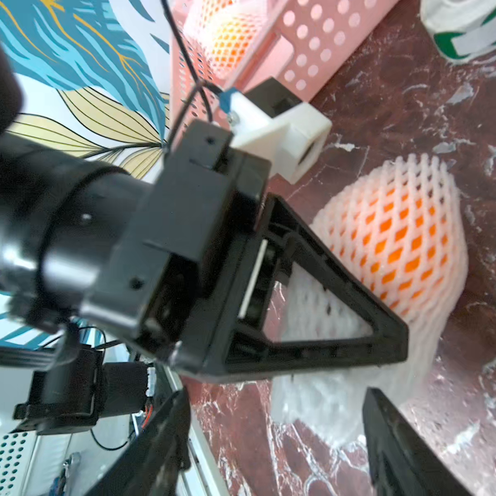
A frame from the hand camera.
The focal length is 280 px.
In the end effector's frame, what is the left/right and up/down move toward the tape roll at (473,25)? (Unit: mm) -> 106 mm right, then 119 mm up
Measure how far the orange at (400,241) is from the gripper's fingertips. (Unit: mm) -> 84 mm
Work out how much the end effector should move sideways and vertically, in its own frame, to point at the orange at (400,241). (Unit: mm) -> 57 mm right, then 32 mm up
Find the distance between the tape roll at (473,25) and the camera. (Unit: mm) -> 150 mm
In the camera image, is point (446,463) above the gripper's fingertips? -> no
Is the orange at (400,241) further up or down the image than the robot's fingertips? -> up
